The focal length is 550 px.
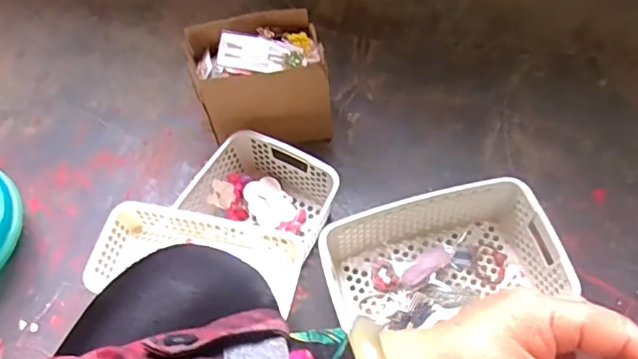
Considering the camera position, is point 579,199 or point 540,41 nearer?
point 579,199

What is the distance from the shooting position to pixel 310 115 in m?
0.87

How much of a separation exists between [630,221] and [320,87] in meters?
0.51

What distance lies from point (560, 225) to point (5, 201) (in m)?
0.82

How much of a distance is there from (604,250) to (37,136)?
955mm

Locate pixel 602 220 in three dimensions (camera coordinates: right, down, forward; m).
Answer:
(0.430, 0.063, 0.845)

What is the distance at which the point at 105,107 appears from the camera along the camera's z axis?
1.01 metres

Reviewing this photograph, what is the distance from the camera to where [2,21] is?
1116mm

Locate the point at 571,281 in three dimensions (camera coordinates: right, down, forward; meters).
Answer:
(0.313, 0.127, 0.689)

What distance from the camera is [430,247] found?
2.692 feet

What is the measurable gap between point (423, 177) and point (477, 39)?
0.32 m

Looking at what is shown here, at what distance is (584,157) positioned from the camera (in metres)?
0.91

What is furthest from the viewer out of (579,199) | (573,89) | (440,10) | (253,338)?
(440,10)

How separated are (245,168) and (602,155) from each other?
57.9 cm

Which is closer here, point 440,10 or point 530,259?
point 530,259

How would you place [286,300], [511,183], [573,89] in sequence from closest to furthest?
[286,300]
[511,183]
[573,89]

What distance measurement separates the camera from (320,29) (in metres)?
1.04

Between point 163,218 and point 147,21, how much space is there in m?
0.51

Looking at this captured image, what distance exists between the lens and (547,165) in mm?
900

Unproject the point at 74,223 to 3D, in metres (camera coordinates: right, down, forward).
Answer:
(-0.406, 0.073, 0.894)

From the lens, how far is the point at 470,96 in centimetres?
96.0

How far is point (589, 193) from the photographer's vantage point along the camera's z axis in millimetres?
874

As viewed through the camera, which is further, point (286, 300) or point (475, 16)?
point (475, 16)
